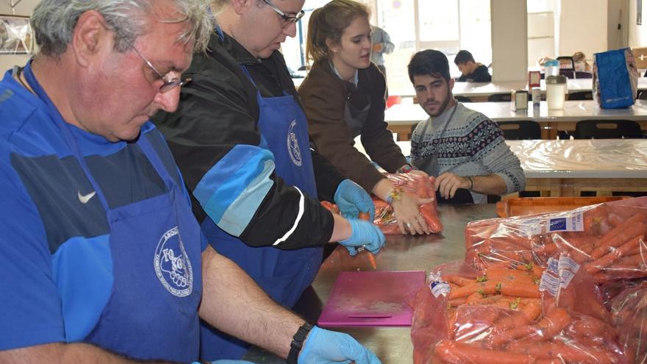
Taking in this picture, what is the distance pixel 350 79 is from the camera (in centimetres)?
301

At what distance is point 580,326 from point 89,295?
0.96 m

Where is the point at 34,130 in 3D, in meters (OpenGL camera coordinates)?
(-0.48, 0.08, -1.06)

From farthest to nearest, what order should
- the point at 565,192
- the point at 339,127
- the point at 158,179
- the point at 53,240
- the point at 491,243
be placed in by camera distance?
the point at 565,192 > the point at 339,127 > the point at 491,243 > the point at 158,179 > the point at 53,240

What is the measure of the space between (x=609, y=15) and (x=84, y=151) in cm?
1230

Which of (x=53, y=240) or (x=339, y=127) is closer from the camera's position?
(x=53, y=240)

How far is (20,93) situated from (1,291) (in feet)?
1.13

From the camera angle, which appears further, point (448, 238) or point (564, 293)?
point (448, 238)

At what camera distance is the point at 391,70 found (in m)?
12.3

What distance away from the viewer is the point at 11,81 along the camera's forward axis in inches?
43.1

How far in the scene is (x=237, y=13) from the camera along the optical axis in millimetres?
1773

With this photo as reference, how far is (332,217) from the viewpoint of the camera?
1733mm

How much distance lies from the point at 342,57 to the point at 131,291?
6.42ft

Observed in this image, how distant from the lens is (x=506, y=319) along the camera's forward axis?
1.37m

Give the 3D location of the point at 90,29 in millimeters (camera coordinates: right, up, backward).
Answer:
(-379, 248, -1049)

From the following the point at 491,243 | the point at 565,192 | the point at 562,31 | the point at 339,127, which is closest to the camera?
the point at 491,243

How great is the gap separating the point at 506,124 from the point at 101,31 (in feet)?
13.6

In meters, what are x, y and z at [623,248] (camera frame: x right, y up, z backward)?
(0.76, -0.17, -1.63)

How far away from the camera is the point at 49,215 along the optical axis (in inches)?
40.2

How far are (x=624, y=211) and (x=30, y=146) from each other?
1.51 metres

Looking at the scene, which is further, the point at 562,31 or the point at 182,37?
the point at 562,31

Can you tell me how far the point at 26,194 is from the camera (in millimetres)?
990

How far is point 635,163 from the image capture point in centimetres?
338
